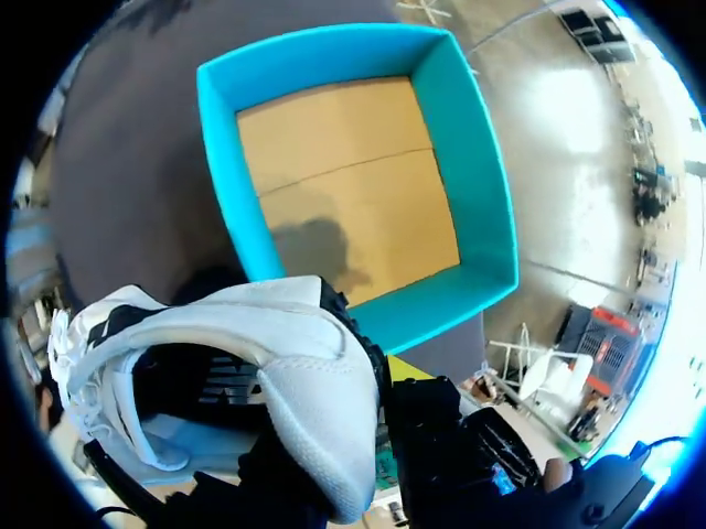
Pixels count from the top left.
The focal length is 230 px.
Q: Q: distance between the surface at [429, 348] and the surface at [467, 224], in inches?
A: I get 10.1 in.
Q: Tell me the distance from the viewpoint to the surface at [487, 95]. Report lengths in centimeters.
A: It's 111.8 cm away.
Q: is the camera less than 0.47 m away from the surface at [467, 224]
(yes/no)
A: yes
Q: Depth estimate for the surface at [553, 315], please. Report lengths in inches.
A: The surface at [553, 315] sits about 74.1 in away.
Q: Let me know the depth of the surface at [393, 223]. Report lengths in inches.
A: Roughly 13.8 in from the viewpoint.
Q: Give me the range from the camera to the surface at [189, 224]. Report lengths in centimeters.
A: About 27.2 cm.
